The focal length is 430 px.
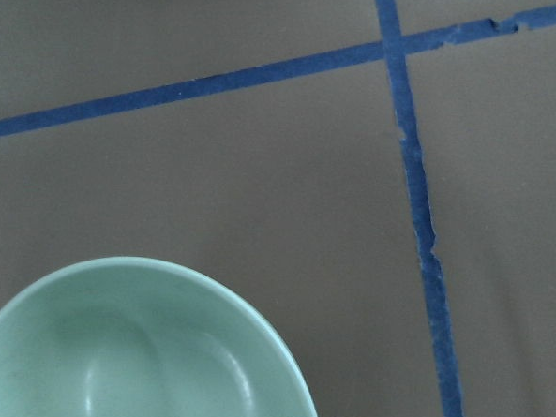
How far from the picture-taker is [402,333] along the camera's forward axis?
20.7 centimetres

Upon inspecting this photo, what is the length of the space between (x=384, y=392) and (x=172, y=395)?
0.101m

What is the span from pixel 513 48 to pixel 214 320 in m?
0.192

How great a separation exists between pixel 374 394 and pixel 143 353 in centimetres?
11.2

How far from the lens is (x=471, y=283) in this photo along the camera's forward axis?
203mm

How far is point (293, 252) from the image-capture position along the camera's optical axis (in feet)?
0.717

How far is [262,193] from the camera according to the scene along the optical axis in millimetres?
224

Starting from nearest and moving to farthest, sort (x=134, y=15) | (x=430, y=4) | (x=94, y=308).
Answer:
1. (x=94, y=308)
2. (x=430, y=4)
3. (x=134, y=15)

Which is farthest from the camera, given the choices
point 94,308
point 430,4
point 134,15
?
point 134,15

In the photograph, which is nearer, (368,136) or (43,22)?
(368,136)

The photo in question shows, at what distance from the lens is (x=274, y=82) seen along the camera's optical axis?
22.7 centimetres

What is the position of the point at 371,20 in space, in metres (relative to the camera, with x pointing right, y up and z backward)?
(0.047, 0.096, -0.220)

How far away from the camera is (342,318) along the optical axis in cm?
21.2

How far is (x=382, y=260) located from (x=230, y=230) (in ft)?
0.256

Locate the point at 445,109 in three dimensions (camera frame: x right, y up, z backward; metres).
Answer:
(0.082, 0.048, -0.211)

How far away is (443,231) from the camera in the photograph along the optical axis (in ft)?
0.679

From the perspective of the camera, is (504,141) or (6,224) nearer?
(504,141)

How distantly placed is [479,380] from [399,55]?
16.0 cm

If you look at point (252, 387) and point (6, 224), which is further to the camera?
point (6, 224)

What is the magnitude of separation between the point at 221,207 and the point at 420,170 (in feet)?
0.333

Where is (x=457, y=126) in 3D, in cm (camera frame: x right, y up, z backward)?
(8.6, 3.9, -20.9)

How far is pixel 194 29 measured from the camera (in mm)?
236

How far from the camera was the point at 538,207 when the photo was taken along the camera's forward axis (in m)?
0.201
